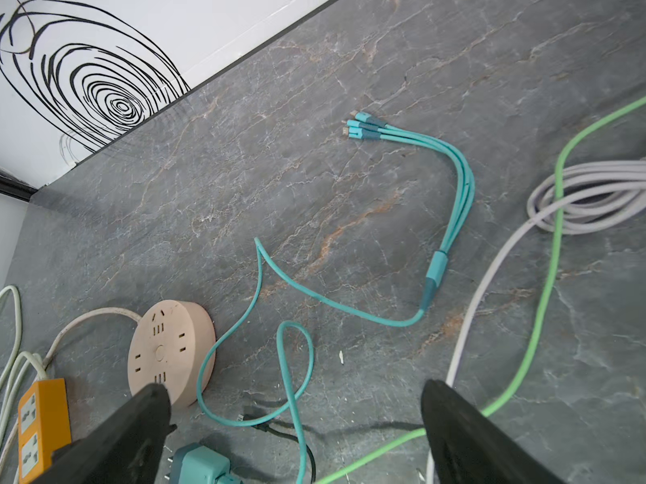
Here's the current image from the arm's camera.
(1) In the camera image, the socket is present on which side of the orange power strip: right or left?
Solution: right
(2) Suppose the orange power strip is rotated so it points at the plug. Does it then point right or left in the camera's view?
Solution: right
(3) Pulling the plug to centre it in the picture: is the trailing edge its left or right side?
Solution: left
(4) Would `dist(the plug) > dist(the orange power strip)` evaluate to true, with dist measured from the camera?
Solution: no
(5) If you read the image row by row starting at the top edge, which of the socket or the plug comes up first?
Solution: the socket
